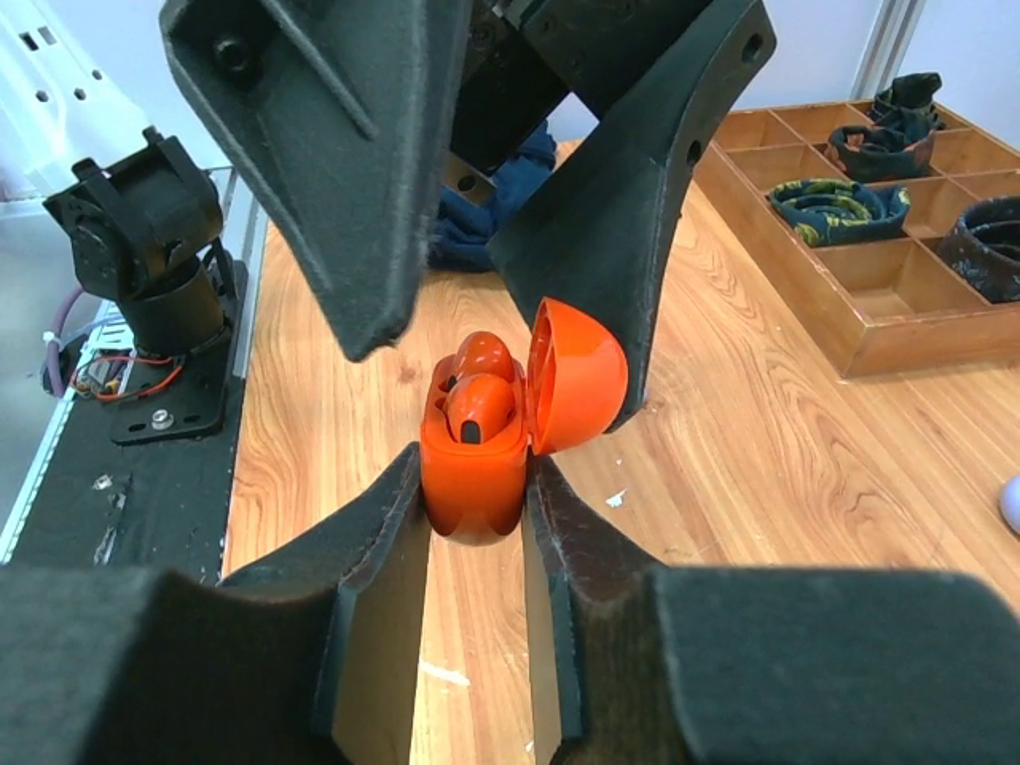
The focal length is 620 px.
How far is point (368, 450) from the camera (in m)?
0.398
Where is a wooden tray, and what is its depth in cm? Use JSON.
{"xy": [912, 330], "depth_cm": 40.3}
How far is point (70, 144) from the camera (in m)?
0.339
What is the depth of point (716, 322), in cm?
47.6
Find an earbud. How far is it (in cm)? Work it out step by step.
Pixel: (480, 407)
Edges: (445, 408), (513, 408)
Apparent size = 513 - 445 = 68 px
Real size: about 1.3 cm
Depth = focal length * real size / apparent size = 620 * 1.3 / 68 = 11.9 cm
